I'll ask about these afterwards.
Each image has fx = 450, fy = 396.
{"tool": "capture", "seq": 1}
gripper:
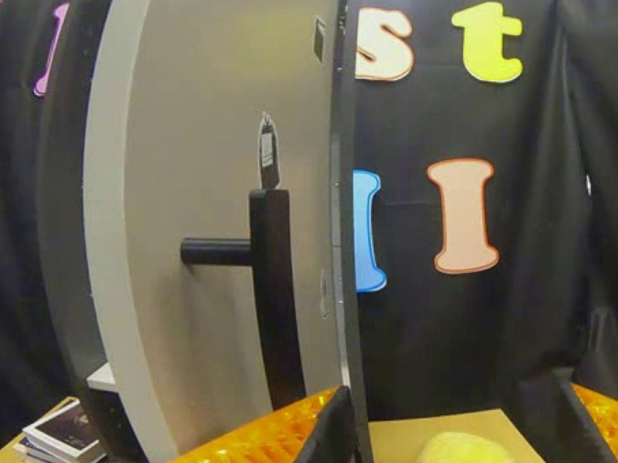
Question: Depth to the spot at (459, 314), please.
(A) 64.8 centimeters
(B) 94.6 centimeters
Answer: (B)

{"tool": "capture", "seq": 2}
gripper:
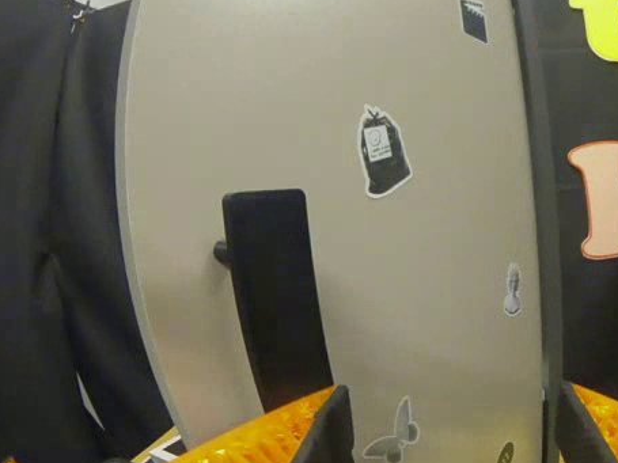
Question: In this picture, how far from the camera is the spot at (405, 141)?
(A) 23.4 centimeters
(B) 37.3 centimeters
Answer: (A)

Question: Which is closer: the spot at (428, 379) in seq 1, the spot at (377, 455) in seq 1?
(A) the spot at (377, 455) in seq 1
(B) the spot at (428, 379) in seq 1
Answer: (A)

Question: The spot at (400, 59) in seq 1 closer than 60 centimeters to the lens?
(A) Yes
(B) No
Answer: (B)

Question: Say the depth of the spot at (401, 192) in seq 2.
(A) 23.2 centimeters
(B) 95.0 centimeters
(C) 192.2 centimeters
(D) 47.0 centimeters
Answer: (A)

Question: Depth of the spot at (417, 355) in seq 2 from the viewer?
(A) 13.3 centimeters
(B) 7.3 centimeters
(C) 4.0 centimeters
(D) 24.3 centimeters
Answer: (D)

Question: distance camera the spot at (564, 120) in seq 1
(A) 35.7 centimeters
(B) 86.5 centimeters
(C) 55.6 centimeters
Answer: (B)

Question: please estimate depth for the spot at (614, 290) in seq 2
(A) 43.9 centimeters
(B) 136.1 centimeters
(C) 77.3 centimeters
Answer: (C)

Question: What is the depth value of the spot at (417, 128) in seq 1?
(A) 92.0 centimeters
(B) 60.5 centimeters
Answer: (A)

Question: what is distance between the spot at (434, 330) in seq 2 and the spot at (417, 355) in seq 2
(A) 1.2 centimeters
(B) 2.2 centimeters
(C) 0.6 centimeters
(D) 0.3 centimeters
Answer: (B)

